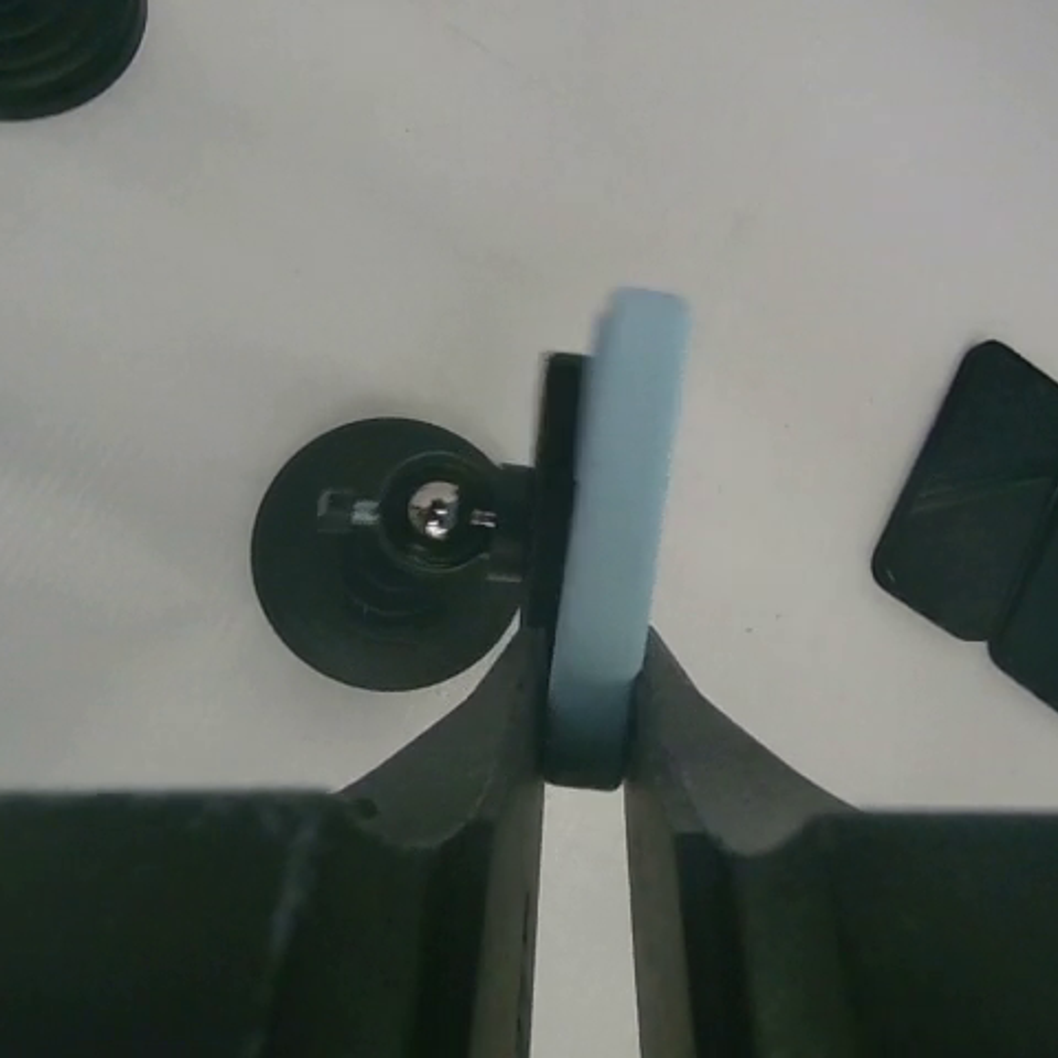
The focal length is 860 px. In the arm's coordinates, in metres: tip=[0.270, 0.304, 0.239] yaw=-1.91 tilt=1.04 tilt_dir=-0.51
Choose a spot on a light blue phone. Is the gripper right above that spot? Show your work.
Light blue phone: pixel (618, 486)
Going straight down, the gripper lands at: (440, 651)
Gap right in the picture: about -0.005 m (measured parallel to the ground, though from here the point appears right of the landing spot)
Gap up in the picture: about 0.020 m
Picture right, in the arm's axes = (cos(yaw), sin(yaw)) = (cos(-1.91), sin(-1.91)) = (-0.333, -0.943)
Picture up, in the arm's axes = (-sin(yaw), cos(yaw)) = (0.943, -0.333)
Move = gap right * picture right + gap up * picture up = -0.005 * (-0.333, -0.943) + 0.020 * (0.943, -0.333) = (0.021, -0.002) m
New position = tip + move = (0.270, 0.304) + (0.021, -0.002) = (0.291, 0.302) m
Length of the move = sqrt(0.021^2 + (-0.002)^2) = 0.021 m
Lined up (within 0.02 m)? 0.021 >= 0.02, so no
